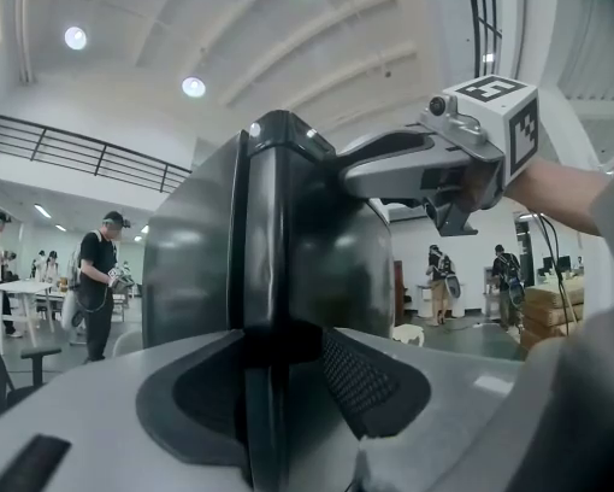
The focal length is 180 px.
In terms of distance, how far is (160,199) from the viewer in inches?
131.33

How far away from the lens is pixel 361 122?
18.413 feet

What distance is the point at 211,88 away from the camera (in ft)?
12.561

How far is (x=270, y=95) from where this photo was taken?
449.1cm

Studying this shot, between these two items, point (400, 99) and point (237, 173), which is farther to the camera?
point (400, 99)

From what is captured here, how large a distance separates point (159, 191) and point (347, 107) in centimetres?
604.9

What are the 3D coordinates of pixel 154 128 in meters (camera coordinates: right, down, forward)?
(-3.720, -2.927, 3.090)

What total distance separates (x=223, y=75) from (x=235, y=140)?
617.0 centimetres

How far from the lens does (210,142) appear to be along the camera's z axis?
461.0cm

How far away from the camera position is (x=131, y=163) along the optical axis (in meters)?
2.769

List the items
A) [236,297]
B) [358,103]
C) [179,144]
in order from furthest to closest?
[358,103], [179,144], [236,297]

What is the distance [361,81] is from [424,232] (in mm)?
4537

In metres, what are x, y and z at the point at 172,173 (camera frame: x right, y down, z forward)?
(-3.302, -1.809, 3.606)

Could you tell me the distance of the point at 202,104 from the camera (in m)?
4.076

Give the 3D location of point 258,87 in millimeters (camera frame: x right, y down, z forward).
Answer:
(-1325, -4652, 4139)

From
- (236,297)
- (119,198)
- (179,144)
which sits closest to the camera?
(236,297)

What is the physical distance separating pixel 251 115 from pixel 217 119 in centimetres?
118.1

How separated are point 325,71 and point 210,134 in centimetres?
383.6

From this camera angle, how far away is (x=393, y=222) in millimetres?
4451

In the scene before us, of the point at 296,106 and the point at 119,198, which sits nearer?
the point at 119,198

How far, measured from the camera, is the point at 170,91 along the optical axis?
318.8 cm

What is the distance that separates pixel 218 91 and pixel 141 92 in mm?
2214

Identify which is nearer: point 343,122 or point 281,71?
point 281,71
